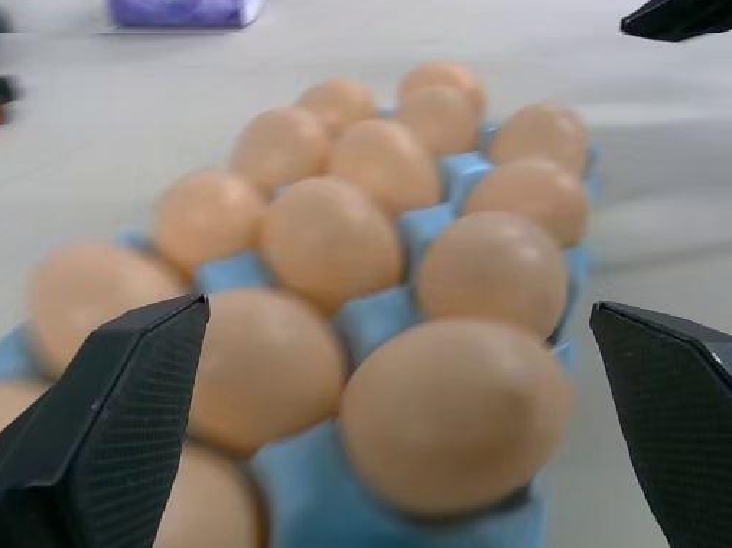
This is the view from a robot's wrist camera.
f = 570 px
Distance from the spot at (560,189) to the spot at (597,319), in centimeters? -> approx. 9.6 centimetres
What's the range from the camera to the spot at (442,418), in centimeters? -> approx. 10.9 centimetres
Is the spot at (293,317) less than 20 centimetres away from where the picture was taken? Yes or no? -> yes
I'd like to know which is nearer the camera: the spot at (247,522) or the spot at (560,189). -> the spot at (247,522)
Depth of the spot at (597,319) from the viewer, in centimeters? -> approx. 10.4 centimetres
